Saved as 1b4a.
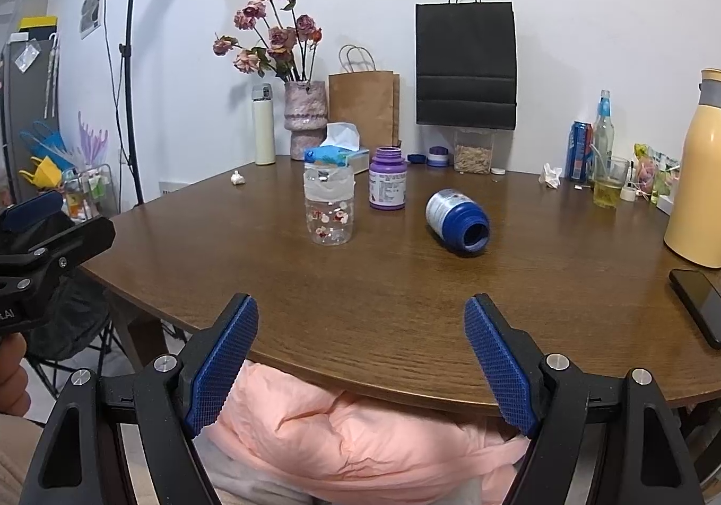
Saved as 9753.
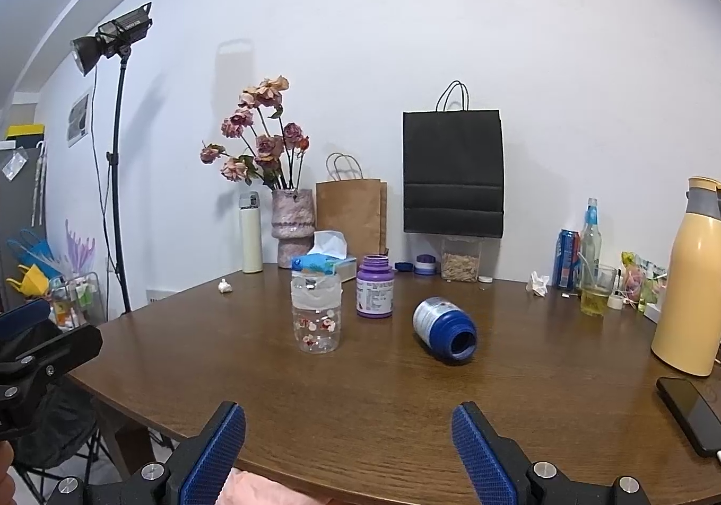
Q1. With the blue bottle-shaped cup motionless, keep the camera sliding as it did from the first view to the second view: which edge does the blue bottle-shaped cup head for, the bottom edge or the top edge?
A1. the bottom edge

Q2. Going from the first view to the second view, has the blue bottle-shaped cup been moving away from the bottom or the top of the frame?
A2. the top

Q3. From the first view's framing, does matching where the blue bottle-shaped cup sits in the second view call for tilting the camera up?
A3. yes

